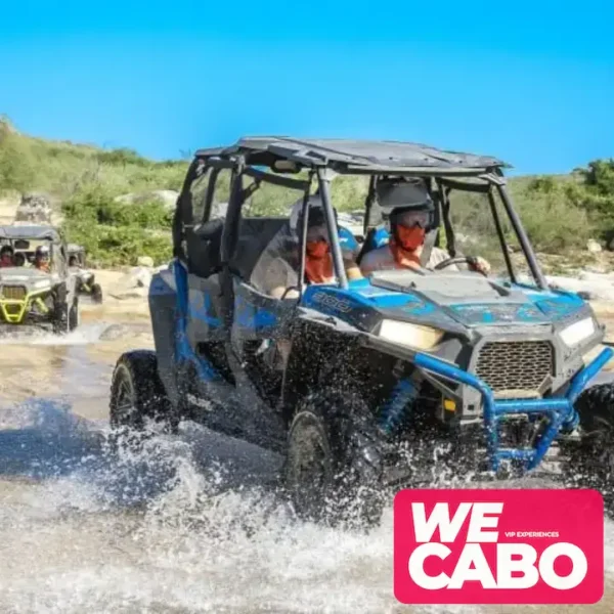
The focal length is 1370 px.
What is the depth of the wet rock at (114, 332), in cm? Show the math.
Edge pixels: (99, 339), (130, 329)
Actual size ≈ 40.4 cm
Size in pixels = sqrt((130 - 99)^2 + (339 - 329)^2) = 33 px
Distance = focal length * actual size / size in pixels = 1370 * 40.4 / 33 = 1677.2 cm
